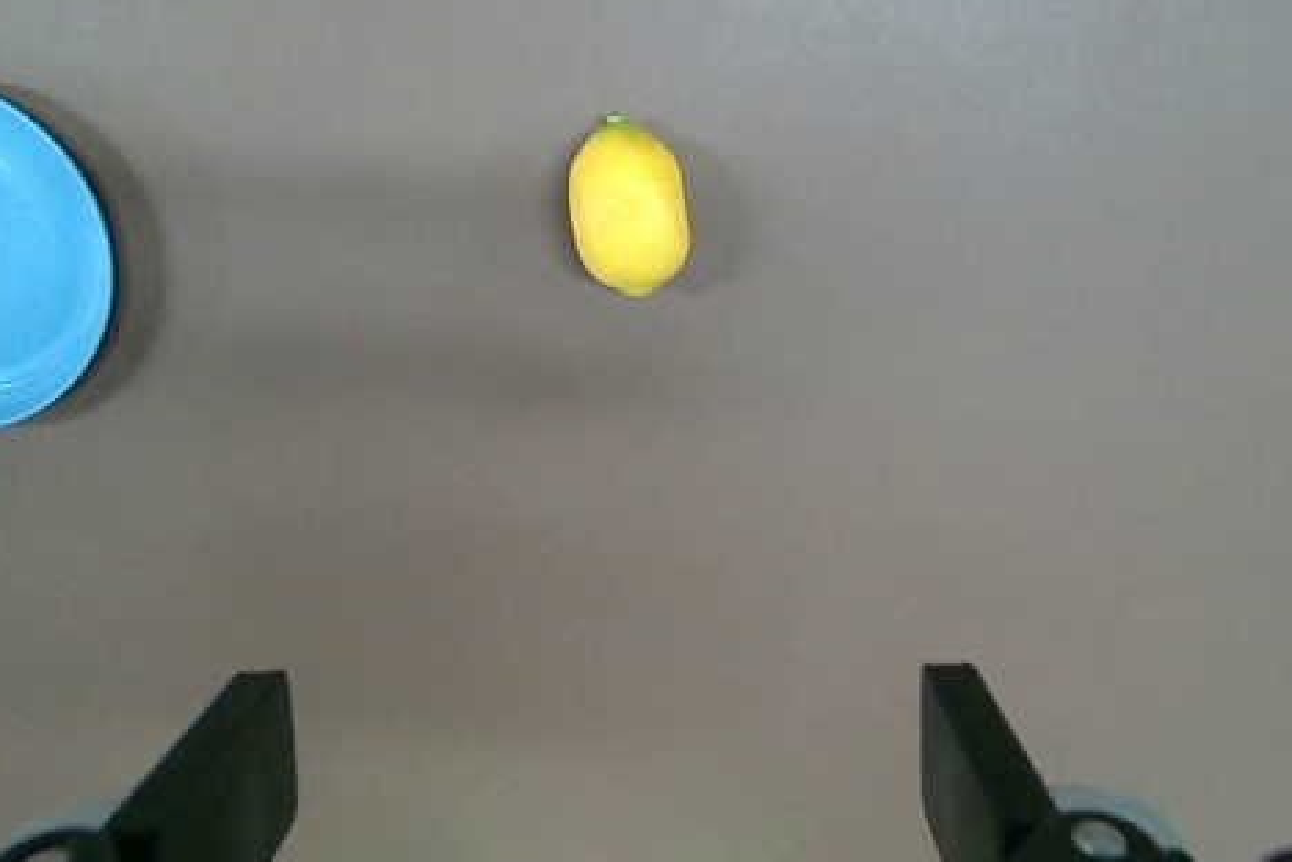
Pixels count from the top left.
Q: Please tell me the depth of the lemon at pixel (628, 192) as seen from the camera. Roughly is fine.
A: Around 53 centimeters.
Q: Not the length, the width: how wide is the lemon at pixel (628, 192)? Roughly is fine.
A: Around 6 centimeters.
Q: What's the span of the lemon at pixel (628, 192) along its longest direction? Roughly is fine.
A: Around 10 centimeters.
